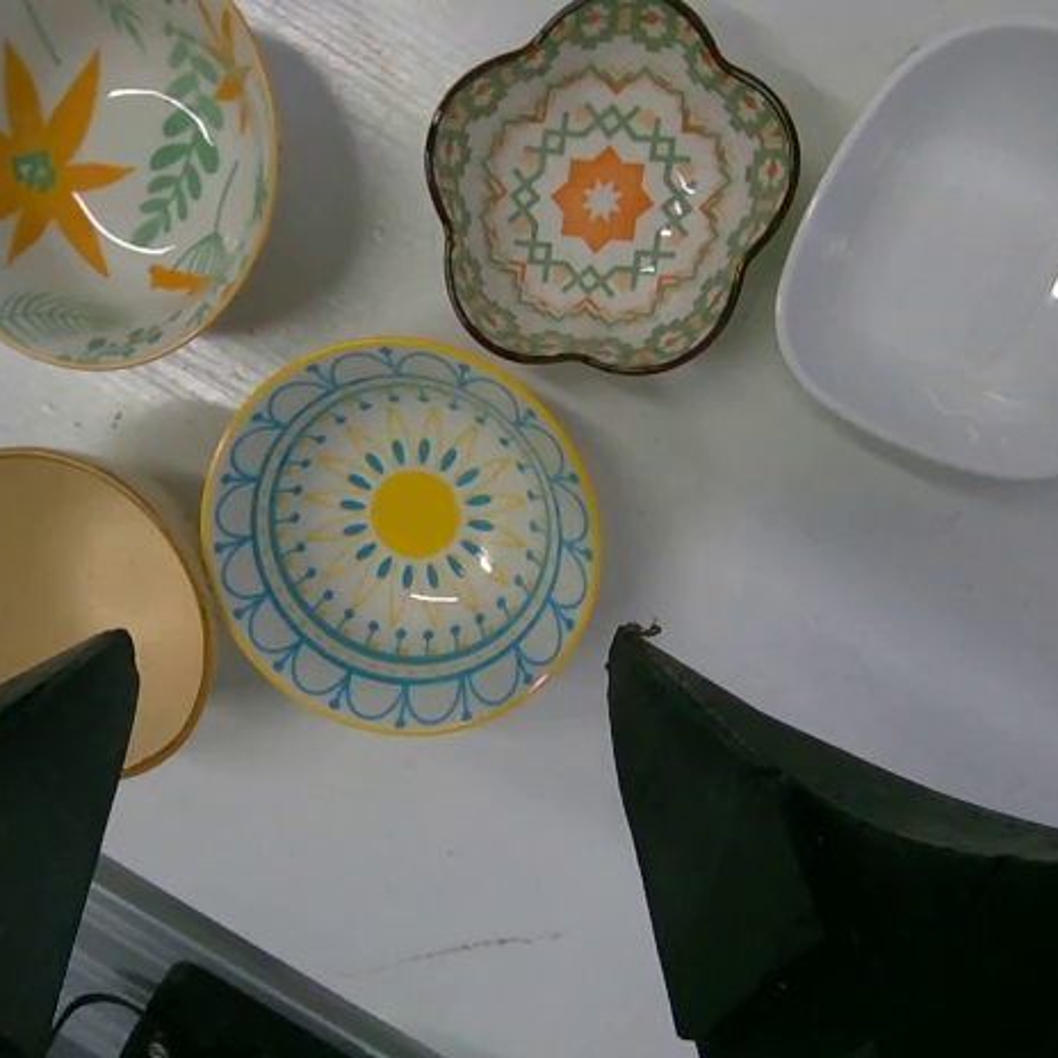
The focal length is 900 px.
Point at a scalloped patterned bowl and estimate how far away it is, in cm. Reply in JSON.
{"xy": [612, 169], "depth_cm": 27.1}
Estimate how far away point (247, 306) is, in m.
0.311
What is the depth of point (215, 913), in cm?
38.9
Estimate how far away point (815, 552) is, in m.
0.298
